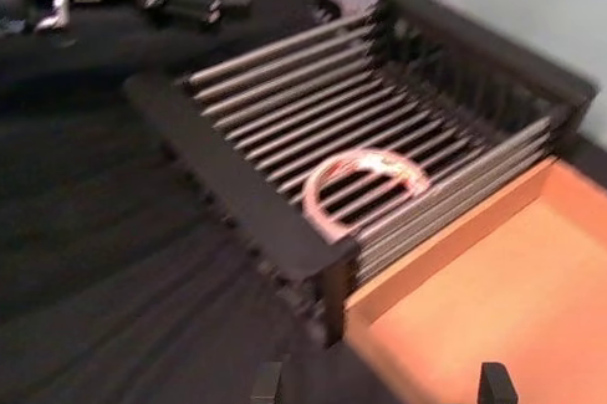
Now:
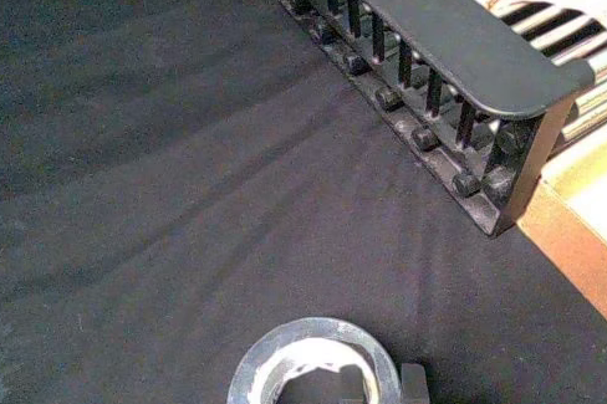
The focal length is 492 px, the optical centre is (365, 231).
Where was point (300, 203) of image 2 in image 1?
[184, 332]
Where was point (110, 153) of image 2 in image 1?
[28, 300]
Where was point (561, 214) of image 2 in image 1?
[363, 330]
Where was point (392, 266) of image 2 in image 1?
[252, 376]
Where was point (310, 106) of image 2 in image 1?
[194, 254]
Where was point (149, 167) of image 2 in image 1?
[62, 310]
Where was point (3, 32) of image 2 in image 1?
out of view
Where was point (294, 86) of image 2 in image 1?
[182, 238]
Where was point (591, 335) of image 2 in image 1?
out of view
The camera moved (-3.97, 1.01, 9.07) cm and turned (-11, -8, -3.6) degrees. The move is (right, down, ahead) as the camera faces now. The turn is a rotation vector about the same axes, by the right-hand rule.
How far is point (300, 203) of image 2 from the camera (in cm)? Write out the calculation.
In image 1: (184, 332)
Lens distortion: small
Without the rotation = (184, 332) rotated by (11, 8, 3.6) degrees = (259, 225)
Parallax in x = 259 − 300 = -41 px
Pixels from centre = 259 − 365 = -106 px
Depth = (focal length × move right − pixels from centre × move ahead) ÷ parallax = (492 × (-3.97) − (-106) × 9.07) ÷ (-41) = (-1953.24 − (-961.42)) ÷ (-41) = -991.82 ÷ (-41) = 24.2 cm
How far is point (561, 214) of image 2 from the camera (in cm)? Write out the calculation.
In image 1: (363, 330)
Lens distortion: small
Without the rotation = (363, 330) rotated by (11, 8, 3.6) degrees = (428, 236)
Parallax in x = 428 − 561 = -133 px
Pixels from centre = 428 − 365 = 63 px
Depth = (focal length × move right − pixels from centre × move ahead) ÷ parallax = (492 × (-3.97) − 63 × 9.07) ÷ (-133) = (-1953.24 − 571.41) ÷ (-133) = -2524.65 ÷ (-133) = 19.0 cm
